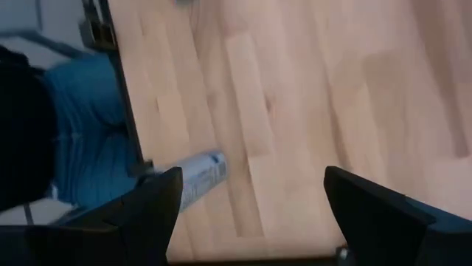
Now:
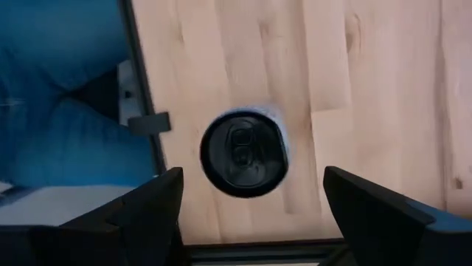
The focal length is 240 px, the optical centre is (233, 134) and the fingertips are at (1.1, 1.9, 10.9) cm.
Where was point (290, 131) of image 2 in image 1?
[234, 173]
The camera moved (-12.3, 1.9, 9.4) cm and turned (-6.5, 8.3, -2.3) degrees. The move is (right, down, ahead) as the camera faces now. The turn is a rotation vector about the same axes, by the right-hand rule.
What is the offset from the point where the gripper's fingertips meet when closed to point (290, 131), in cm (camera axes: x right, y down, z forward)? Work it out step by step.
Same point in image 1: (234, 173)
Lens distortion: small
With the camera's turn undone = (234, 173) rotated by (6.5, -8.3, 2.3) degrees = (198, 145)
Disparity in x = 198 - 290 = -92 px
Pixels from centre = 198 - 233 = -35 px
Depth = (focal length * move right - pixels from centre * move ahead) / disparity = (240 * (-12.3) - (-35) * 9.4) / (-92) = (-2952 - (-329)) / (-92) = -2623 / (-92) = 28.5 cm
Right of the camera = (x - centre x) * depth / focal length = (290 - 233) * 28.5 / 240 = 6.8 cm
Down from the camera = (y - centre y) * depth / focal length = (131 - 134) * 28.5 / 240 = -0.4 cm
From the fingertips = (right, down, depth) - fingertips = (6.8, -0.4, 28.5) - (1.1, 1.9, 10.9) = (5.7, -2.3, 17.6) cm
Between the fingers? no
